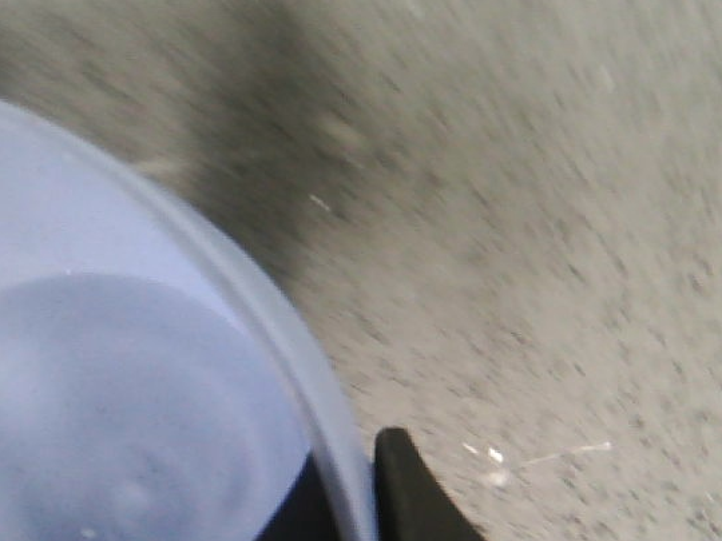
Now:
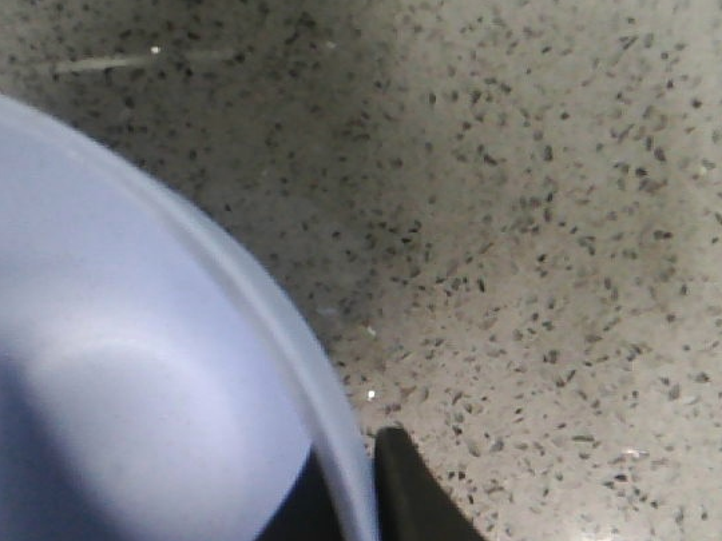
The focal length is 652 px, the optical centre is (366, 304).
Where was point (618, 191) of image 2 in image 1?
[677, 296]
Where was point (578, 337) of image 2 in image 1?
[655, 406]
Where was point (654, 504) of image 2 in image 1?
out of view
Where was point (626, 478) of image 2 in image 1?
[701, 515]
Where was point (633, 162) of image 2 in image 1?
[686, 274]
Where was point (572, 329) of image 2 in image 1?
[650, 400]
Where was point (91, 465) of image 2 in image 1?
hidden
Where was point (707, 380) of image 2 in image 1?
out of view
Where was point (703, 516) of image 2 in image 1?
out of view
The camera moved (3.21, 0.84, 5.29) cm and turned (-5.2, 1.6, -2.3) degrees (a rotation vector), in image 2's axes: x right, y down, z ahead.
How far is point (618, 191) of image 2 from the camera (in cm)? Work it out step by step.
In image 1: (677, 296)
Lens distortion: small
With the camera's turn undone = (677, 296) rotated by (5.2, -1.6, 2.3) degrees = (657, 249)
Shift in y = 249 - 191 = 58 px
Pixels from centre = 249 - 304 = -55 px
Depth = (focal length * move down - pixels from centre * move ahead) / shift = (652 * 0.84 - (-55) * 5.29) / 58 = (547.68 - (-290.95)) / 58 = 838.63 / 58 = 14.5 cm
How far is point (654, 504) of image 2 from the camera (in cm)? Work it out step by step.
In image 1: out of view, so can't triangulate
Depth: about 15.2 cm
